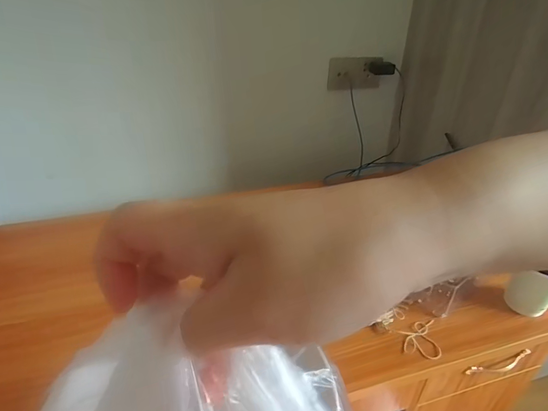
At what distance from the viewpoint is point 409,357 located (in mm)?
506

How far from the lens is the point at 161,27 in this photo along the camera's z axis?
3.464 ft

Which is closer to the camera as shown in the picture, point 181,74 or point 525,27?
point 525,27

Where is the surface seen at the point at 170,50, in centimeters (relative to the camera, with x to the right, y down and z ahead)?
(-31.7, -47.6, 109.4)

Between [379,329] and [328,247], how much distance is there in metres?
0.491

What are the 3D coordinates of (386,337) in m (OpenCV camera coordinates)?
(0.174, 0.204, 0.528)

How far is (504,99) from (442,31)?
274 mm

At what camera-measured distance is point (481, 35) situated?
771mm

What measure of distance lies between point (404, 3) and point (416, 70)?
19.3 cm

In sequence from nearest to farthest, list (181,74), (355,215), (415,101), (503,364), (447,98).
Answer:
(355,215)
(503,364)
(447,98)
(415,101)
(181,74)

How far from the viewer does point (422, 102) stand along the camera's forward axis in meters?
0.985

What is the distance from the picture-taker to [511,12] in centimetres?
69.0

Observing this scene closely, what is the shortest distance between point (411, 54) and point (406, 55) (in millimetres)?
19

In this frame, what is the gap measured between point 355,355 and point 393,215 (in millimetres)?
482

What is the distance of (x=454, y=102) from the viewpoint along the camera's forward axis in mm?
876

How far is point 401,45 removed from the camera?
1036 mm

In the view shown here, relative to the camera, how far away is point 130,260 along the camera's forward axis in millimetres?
148

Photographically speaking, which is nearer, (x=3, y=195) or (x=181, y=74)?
(x=3, y=195)

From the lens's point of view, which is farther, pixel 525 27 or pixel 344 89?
pixel 344 89

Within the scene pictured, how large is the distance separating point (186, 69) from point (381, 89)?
63.5 centimetres

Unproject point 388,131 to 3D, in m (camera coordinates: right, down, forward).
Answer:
(0.384, -0.247, 1.147)

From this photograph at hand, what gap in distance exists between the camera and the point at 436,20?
0.903 meters

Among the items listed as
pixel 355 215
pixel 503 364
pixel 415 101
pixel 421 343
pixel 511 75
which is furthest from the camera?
pixel 415 101
